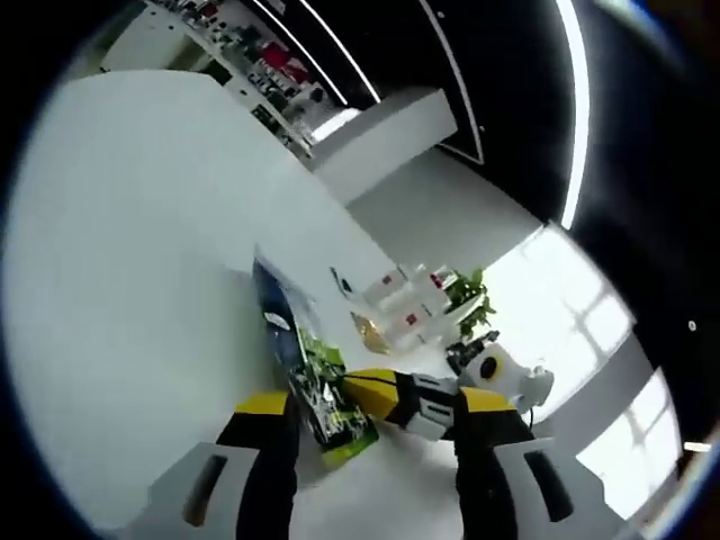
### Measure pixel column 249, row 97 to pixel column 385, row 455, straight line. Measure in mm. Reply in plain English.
Measured point to point, pixel column 249, row 97 and pixel column 385, row 455 are 2515 millimeters apart.

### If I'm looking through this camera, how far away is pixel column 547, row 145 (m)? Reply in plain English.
The depth of pixel column 547, row 145 is 1.572 meters.

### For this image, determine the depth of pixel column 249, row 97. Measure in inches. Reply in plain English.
Along the camera's viewing axis, pixel column 249, row 97 is 57.2 inches out.

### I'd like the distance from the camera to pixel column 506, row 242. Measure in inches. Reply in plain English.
From where the picture was taken, pixel column 506, row 242 is about 94.1 inches away.

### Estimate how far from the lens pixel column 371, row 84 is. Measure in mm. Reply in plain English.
Pixel column 371, row 84 sits 3100 millimeters from the camera.

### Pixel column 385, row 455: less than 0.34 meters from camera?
Yep

